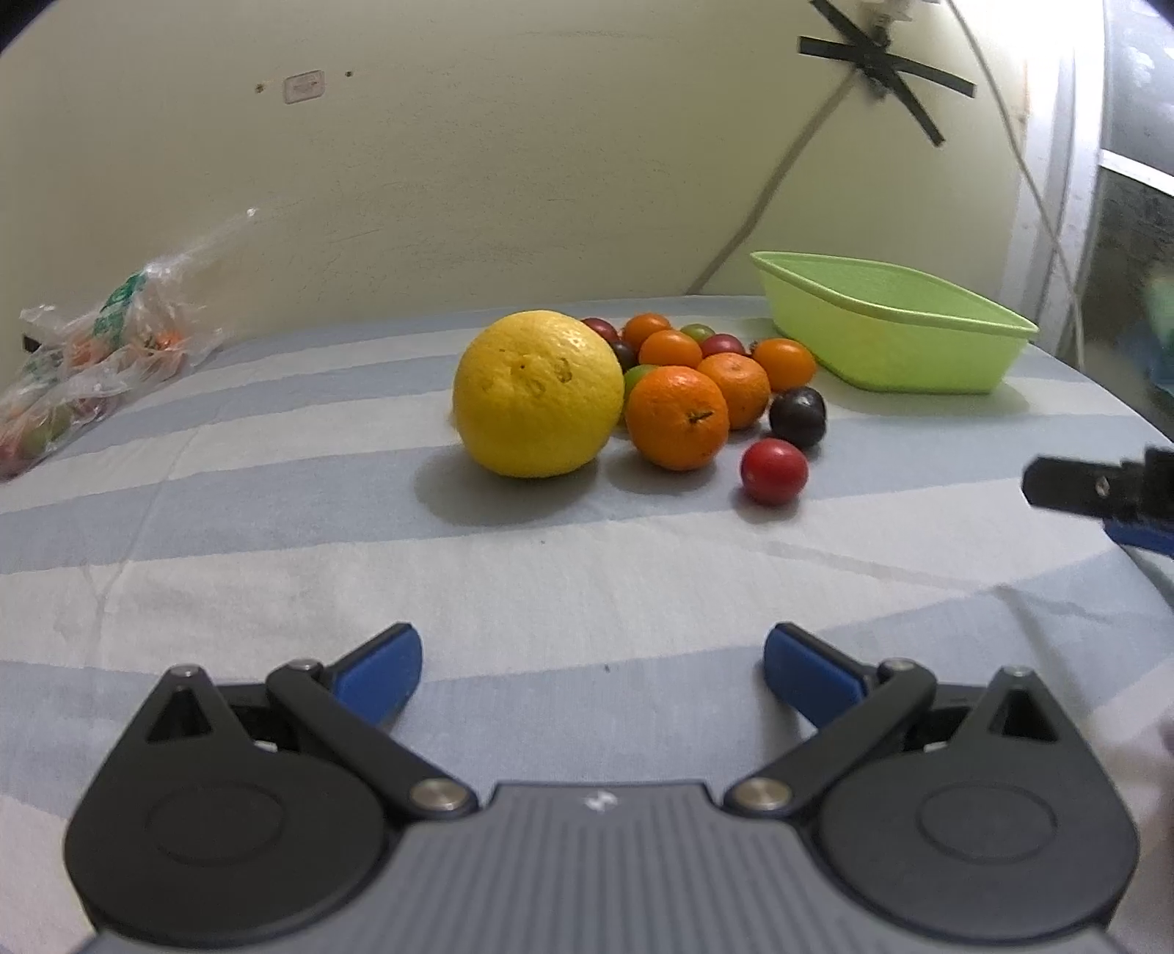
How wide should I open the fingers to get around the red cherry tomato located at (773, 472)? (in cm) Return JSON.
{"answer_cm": 2.7}
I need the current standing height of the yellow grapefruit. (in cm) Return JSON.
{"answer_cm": 6.0}
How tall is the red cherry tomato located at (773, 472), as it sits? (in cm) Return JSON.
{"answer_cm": 2.2}
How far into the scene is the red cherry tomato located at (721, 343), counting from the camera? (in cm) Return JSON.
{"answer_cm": 28.3}
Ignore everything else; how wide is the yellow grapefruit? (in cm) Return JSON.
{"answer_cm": 6.7}
